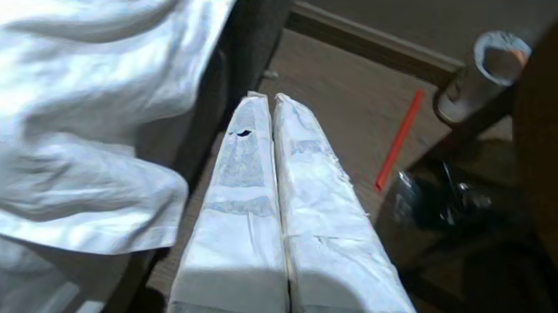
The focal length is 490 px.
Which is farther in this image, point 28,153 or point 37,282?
point 37,282

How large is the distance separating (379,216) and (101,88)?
0.69 m

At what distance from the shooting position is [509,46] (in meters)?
0.81

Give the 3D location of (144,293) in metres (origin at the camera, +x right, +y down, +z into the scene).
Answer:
(-0.225, 0.230, 0.803)

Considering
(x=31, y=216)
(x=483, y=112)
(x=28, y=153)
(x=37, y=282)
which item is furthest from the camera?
(x=483, y=112)

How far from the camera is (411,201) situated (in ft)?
2.94

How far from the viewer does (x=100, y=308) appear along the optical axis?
1.473 ft

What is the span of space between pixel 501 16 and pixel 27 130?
0.76 meters

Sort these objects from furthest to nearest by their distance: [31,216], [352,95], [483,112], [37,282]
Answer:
[352,95] → [483,112] → [37,282] → [31,216]

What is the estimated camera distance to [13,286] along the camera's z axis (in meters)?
0.29

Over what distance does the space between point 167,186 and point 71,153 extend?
74 millimetres

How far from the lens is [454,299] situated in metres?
0.87

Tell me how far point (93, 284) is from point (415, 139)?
695 millimetres

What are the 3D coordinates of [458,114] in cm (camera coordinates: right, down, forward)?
(32.2, -7.7, 92.4)

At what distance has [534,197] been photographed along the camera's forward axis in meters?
0.41

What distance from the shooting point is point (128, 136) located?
0.33 meters

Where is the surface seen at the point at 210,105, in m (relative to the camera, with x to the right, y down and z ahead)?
(-0.092, -0.068, 0.645)

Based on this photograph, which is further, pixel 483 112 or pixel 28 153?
pixel 483 112

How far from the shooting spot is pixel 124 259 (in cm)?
45.9

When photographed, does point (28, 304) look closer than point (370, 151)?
Yes

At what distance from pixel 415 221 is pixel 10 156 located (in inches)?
29.80

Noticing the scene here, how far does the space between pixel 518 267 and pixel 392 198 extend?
0.812 feet

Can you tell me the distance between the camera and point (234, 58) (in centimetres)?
65.6
